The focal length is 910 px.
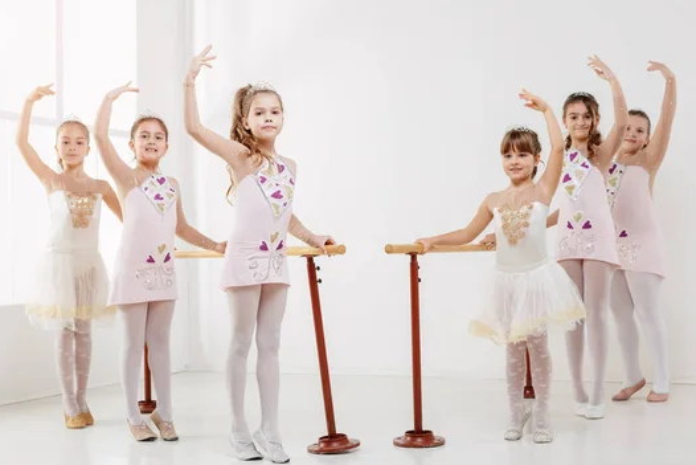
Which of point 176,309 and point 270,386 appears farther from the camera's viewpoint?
point 176,309

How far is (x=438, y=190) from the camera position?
18.5 feet

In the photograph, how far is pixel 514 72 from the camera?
218 inches

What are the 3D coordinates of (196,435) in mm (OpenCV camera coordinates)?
(-633, 846, 3797)

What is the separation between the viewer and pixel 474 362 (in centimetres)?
555

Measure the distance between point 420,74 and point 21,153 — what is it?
100 inches

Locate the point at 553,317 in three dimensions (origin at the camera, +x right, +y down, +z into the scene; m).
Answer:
(0.79, 0.33, 3.51)

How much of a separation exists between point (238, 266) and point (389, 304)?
101 inches

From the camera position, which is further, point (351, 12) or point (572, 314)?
point (351, 12)

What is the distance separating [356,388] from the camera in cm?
515

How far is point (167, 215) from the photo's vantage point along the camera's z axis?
3.83 metres

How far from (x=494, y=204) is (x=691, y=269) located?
1.99 metres

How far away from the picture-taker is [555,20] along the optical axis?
5.45 meters

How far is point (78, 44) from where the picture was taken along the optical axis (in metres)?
5.68

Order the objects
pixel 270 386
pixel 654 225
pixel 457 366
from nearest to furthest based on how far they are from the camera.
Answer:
pixel 270 386 < pixel 654 225 < pixel 457 366

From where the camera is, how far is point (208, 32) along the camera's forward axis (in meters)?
6.30

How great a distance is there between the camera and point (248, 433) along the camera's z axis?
338 centimetres

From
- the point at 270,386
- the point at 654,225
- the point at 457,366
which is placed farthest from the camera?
the point at 457,366

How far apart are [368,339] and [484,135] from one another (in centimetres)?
147

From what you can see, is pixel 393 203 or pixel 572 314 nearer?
pixel 572 314

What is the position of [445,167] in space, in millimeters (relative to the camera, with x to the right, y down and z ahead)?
(601, -400, 5642)

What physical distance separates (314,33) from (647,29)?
6.82 ft

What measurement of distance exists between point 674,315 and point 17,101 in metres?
3.98
